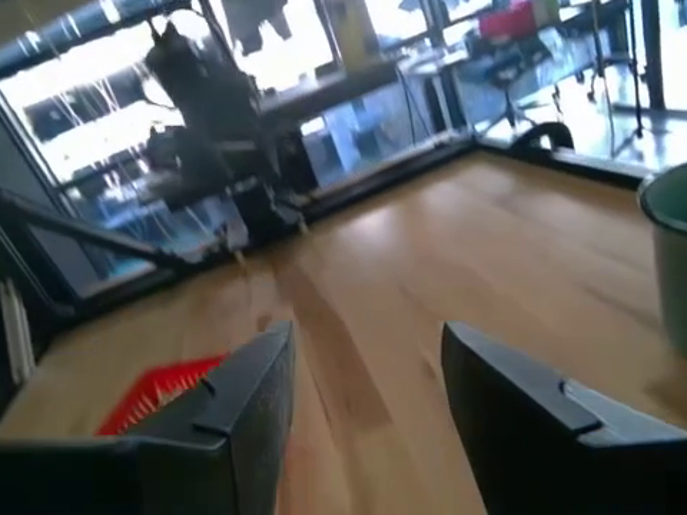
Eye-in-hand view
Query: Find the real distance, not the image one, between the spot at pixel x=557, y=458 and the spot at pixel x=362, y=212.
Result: 63 cm
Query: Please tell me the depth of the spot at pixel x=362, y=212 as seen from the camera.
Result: 69 cm
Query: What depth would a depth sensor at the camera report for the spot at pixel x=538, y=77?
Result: 222 cm
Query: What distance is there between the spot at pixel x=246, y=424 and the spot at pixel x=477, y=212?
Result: 53 cm
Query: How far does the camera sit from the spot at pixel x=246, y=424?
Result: 7 cm
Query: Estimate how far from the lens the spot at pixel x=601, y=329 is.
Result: 33 cm
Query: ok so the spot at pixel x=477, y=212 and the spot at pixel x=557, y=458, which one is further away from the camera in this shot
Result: The spot at pixel x=477, y=212
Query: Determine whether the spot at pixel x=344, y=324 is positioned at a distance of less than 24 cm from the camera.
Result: No
